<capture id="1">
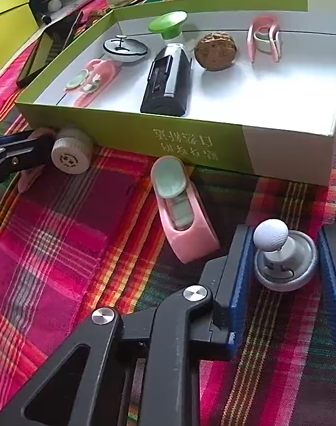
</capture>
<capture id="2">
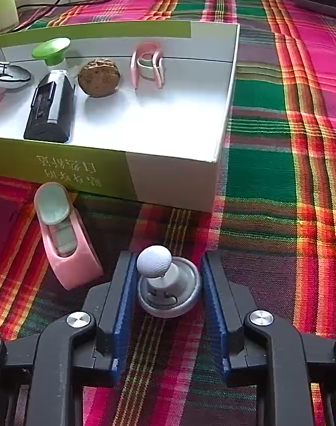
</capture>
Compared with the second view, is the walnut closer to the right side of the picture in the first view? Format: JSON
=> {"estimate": "yes"}
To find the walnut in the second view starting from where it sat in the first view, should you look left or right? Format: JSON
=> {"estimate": "left"}
